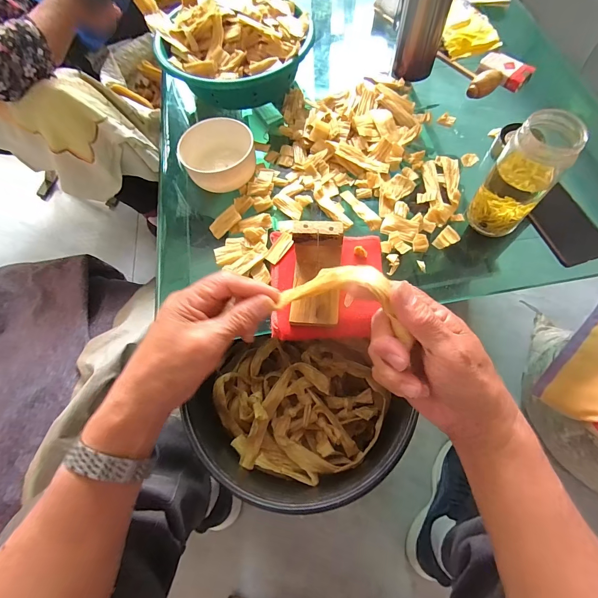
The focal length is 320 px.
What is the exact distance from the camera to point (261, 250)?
1.494 feet

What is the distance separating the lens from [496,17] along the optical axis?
0.647 m

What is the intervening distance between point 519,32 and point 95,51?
1.049m

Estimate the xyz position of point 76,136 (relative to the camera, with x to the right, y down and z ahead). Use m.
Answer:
(-0.421, -0.312, 0.626)

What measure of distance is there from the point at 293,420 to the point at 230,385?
117 millimetres

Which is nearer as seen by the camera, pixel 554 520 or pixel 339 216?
pixel 554 520

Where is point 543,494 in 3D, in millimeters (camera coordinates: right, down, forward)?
(172, 137, 227)

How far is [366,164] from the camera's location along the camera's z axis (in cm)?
49.3

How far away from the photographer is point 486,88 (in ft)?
1.710

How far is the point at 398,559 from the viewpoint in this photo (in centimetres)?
68.8

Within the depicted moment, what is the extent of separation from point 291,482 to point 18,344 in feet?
2.012

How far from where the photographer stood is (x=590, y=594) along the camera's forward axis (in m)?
0.204

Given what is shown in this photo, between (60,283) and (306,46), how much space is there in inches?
28.80

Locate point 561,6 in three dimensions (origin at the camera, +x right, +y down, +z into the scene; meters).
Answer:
(0.742, -0.825, 0.846)

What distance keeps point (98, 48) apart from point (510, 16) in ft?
3.367

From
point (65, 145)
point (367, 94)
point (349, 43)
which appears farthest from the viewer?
point (349, 43)

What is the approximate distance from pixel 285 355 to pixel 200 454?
0.672ft

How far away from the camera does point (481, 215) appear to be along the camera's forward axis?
42.6cm

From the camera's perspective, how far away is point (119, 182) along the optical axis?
706 millimetres

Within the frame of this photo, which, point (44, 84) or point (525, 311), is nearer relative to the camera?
point (44, 84)

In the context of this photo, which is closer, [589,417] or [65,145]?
[589,417]

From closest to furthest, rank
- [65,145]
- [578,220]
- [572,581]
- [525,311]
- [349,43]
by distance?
[572,581] → [578,220] → [65,145] → [525,311] → [349,43]

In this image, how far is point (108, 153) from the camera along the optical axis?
0.658 meters
